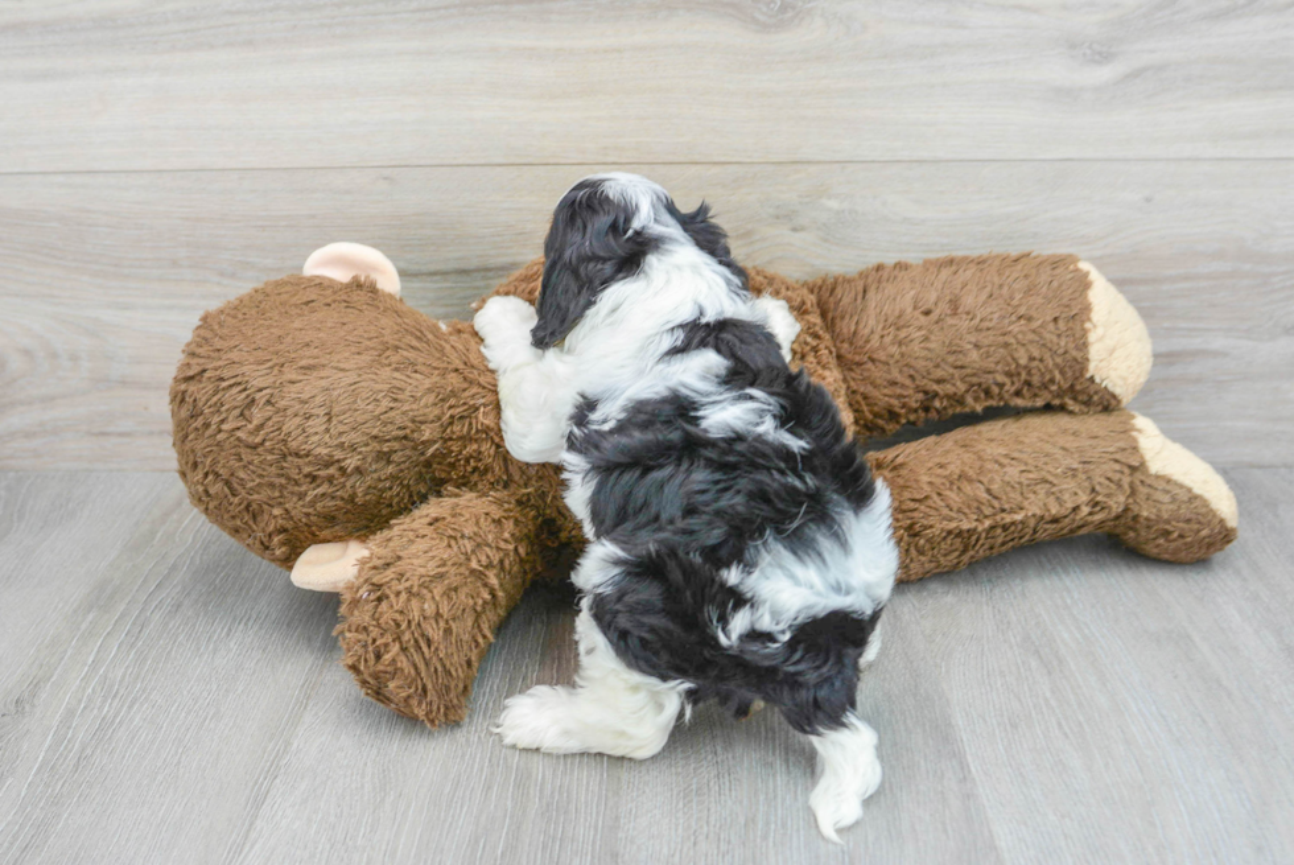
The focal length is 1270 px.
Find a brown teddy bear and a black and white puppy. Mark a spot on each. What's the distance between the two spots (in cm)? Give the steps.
Brown teddy bear: at (479, 522), depth ≈ 69.4 cm
Black and white puppy: at (691, 491), depth ≈ 61.5 cm
Difference across the image ≈ 11.4 cm
Depth difference = 69.4 − 61.5 = 7.9 cm
Straight-line distance = √(difference across the image² + depth difference²) = √(11.4² + 7.9²) = 13.9 cm
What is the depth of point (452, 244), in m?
0.83
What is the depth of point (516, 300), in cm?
74.7
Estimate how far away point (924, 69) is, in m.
0.78
